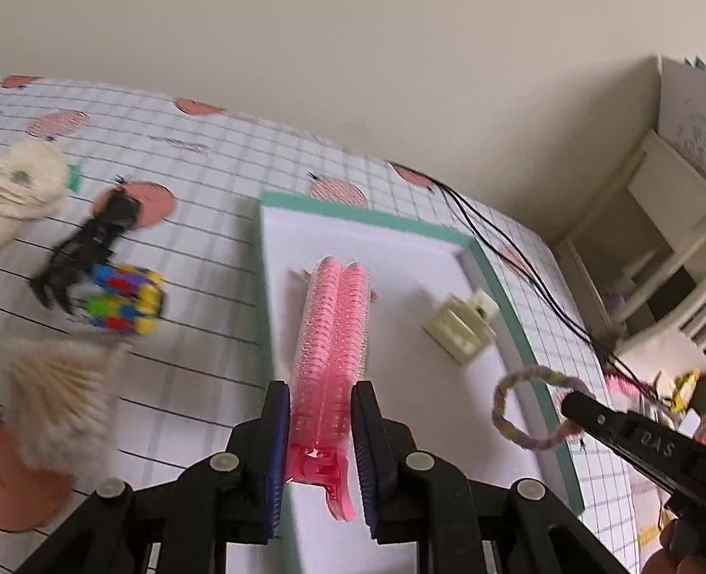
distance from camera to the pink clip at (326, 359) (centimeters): 13.1
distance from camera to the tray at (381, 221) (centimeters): 34.3
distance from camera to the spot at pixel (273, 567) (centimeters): 14.4
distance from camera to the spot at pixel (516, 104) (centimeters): 43.0
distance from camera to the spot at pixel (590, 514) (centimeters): 24.9
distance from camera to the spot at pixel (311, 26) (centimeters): 35.1
